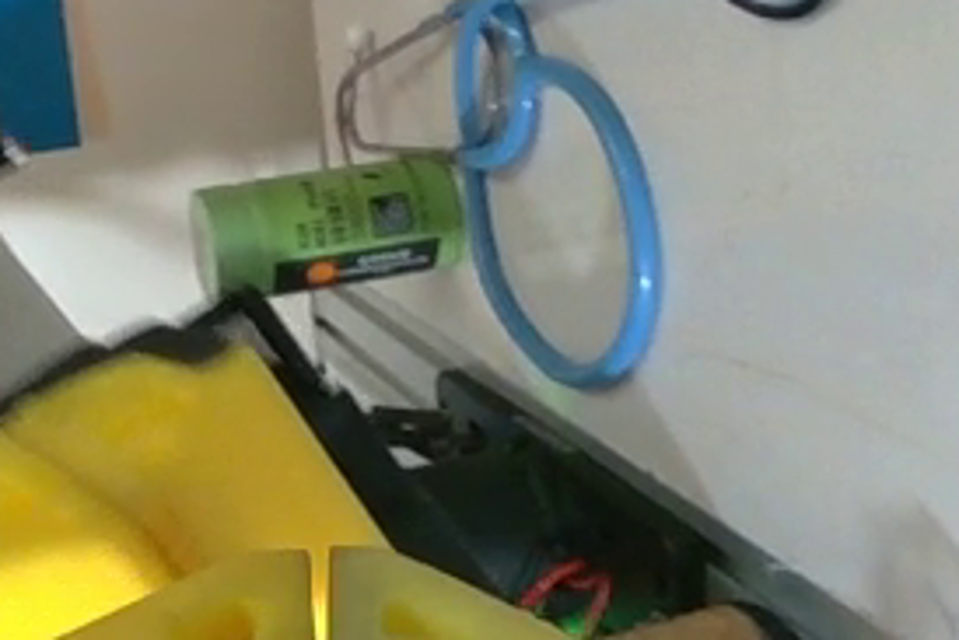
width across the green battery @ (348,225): 5 centimeters
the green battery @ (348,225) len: 11 centimeters
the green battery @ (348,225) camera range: 57 centimeters
